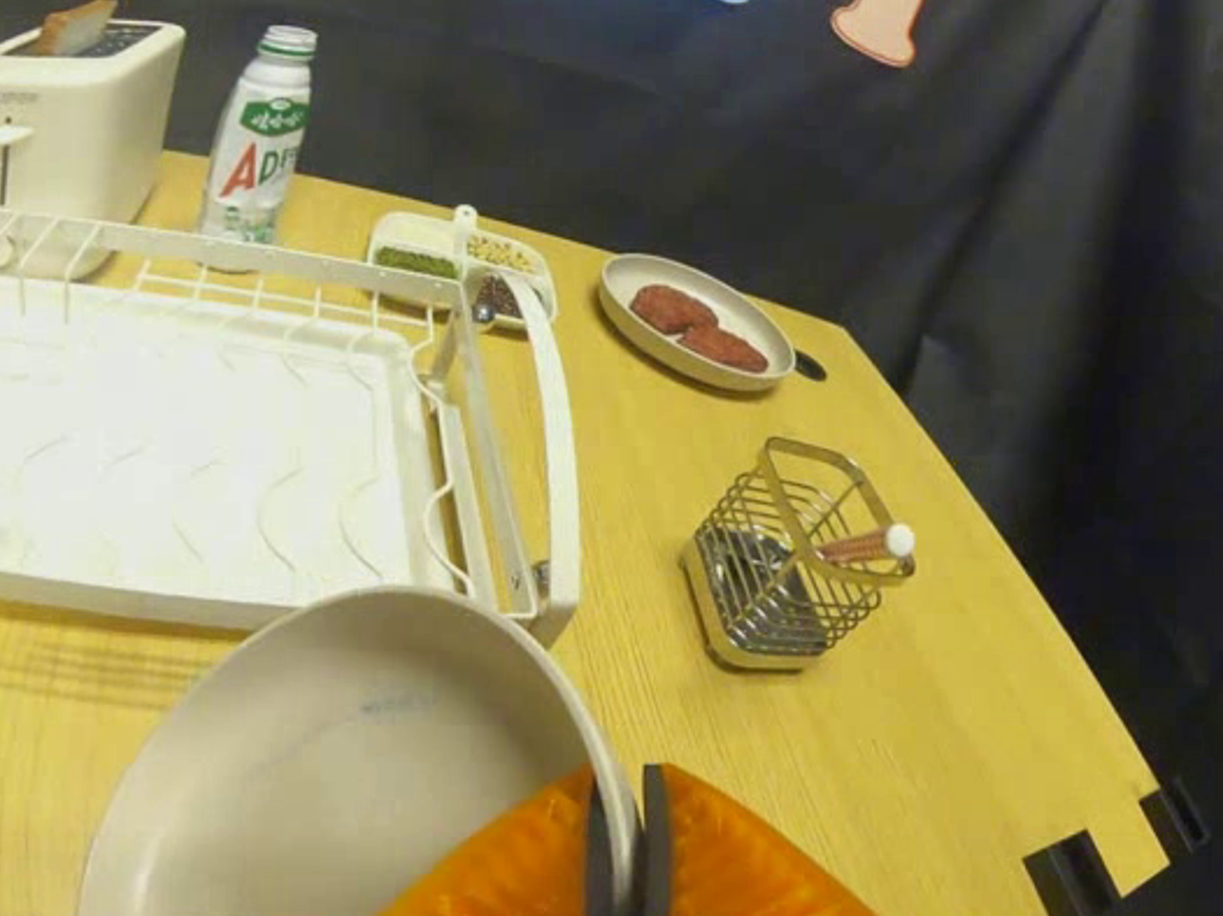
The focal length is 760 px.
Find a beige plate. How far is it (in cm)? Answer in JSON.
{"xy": [633, 268], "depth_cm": 72.4}
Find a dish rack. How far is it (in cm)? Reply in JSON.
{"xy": [45, 408], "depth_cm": 30.5}
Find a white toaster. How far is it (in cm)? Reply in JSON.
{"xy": [54, 117], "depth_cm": 27.5}
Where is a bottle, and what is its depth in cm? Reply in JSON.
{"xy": [261, 124], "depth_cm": 36.8}
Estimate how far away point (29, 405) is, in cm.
30.1
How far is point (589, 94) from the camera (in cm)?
76.3
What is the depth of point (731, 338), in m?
0.703
